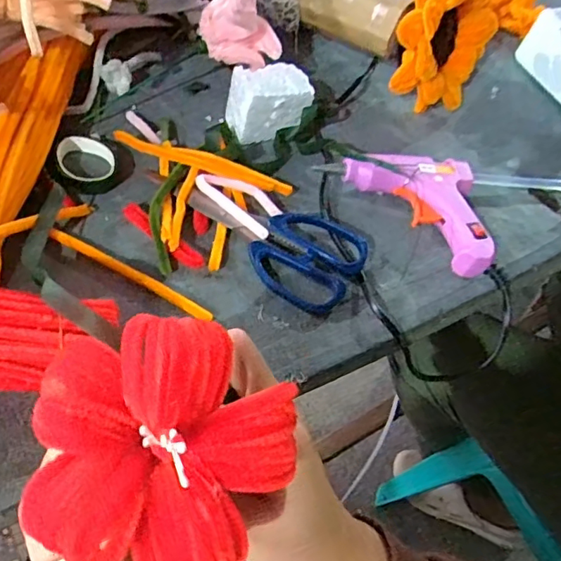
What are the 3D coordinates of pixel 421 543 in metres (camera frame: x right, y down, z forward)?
(0.266, 0.503, 1.011)

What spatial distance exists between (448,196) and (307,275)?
0.128 meters

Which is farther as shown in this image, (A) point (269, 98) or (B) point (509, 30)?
(B) point (509, 30)

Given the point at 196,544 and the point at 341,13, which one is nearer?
the point at 196,544

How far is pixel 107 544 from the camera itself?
16.2cm

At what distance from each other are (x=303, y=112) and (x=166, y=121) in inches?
4.47

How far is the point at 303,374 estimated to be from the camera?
338mm

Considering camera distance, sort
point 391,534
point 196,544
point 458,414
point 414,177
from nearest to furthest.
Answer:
point 196,544 < point 414,177 < point 458,414 < point 391,534

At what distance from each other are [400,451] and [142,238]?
2.816 feet

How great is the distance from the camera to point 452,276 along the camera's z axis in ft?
1.349

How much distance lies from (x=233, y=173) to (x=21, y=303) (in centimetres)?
19.9

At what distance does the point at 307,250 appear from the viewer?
15.41 inches

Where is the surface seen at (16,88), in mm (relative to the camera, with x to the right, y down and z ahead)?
(-198, -143, 390)

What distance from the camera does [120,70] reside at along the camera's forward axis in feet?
1.528

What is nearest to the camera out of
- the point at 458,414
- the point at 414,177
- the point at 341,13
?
the point at 414,177

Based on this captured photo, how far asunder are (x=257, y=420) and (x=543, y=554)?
64.9cm

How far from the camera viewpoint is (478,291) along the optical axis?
404 mm

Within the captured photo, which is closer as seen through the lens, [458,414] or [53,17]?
[53,17]

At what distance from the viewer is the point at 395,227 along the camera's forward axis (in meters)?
0.430

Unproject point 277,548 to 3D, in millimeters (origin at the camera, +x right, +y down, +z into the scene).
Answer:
(-2, 116, 221)

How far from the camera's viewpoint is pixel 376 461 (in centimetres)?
105.9

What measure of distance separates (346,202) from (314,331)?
12.8cm

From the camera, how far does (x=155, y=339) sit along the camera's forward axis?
18.4 cm
